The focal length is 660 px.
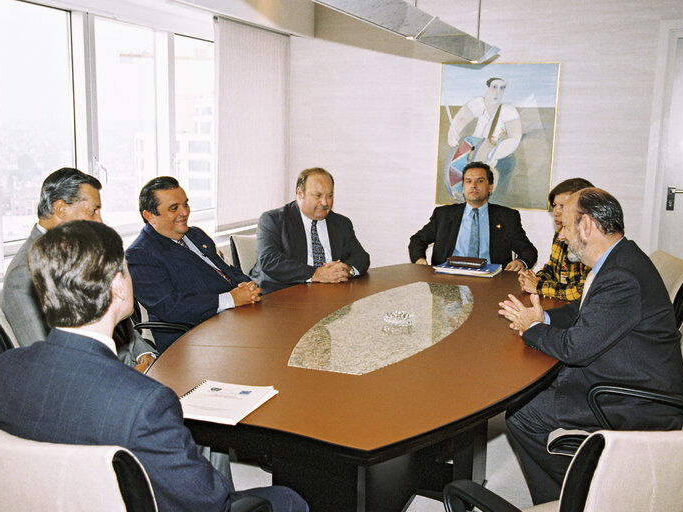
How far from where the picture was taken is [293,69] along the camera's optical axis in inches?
258

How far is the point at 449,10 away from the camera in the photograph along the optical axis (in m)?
5.88

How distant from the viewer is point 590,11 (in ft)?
17.8

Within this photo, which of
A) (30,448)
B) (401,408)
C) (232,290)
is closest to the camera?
(30,448)

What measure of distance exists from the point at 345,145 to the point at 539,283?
3.18 metres

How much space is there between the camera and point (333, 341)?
8.62 ft

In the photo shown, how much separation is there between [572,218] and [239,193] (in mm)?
3749

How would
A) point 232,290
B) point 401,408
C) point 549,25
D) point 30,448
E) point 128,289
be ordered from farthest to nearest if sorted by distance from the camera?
point 549,25, point 232,290, point 401,408, point 128,289, point 30,448

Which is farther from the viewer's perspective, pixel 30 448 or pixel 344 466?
pixel 344 466

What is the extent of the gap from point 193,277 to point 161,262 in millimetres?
192

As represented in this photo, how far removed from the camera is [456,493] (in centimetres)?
179

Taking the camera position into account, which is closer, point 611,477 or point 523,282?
point 611,477

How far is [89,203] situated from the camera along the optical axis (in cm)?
296

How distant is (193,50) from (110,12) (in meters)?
1.23

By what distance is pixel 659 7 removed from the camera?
17.2 feet

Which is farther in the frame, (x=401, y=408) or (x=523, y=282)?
(x=523, y=282)

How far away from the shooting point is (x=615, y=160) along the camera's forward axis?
551cm

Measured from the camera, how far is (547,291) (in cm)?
358

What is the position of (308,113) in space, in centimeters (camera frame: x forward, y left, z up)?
(657, 33, 142)

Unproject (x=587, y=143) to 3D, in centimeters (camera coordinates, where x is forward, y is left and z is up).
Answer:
(558, -207, 94)

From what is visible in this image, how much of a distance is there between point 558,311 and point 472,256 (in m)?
1.62

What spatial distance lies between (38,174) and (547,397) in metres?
3.32

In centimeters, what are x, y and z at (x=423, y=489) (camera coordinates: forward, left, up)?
(305, -38, -108)
